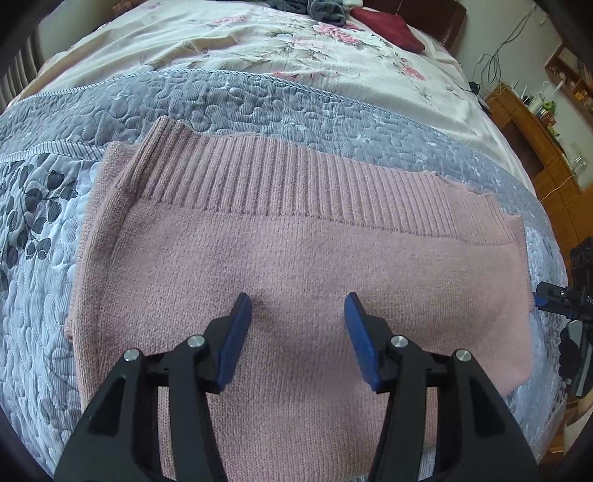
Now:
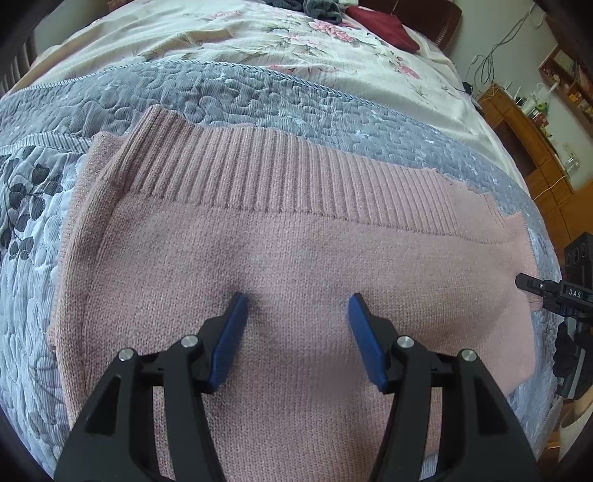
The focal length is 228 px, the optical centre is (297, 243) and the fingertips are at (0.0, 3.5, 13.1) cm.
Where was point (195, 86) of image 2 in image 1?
[201, 95]
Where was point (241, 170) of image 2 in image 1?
[243, 177]
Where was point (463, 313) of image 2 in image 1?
[456, 313]
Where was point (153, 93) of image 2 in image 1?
[161, 103]
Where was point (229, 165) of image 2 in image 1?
[233, 172]
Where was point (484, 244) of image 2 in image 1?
[482, 245]
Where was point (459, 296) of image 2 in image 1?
[452, 297]
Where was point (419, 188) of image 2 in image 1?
[416, 191]
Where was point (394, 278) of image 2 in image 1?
[387, 277]
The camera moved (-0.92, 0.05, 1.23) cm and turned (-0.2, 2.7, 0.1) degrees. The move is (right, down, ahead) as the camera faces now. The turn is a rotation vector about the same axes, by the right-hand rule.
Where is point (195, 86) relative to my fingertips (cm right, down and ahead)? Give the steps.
Match in image 1: (201, 95)
Lens distortion: too large to triangulate
Depth by eye ~ 18.1 cm
Right of the camera ~ -10.8 cm
Down from the camera ~ -16.7 cm
Offset = (right, down, depth) - fingertips = (-10.8, -16.7, 18.1) - (0.0, 3.5, 13.1) = (-10.8, -20.2, 5.0) cm
Between the fingers? no
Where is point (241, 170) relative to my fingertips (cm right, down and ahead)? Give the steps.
Match in image 1: (243, 177)
Lens distortion: too large to triangulate
Depth by eye ~ 14.3 cm
Right of the camera ~ -3.8 cm
Down from the camera ~ -4.8 cm
Offset = (right, down, depth) - fingertips = (-3.8, -4.8, 14.3) - (0.0, 3.5, 13.1) = (-3.8, -8.3, 1.2) cm
Between the fingers? no
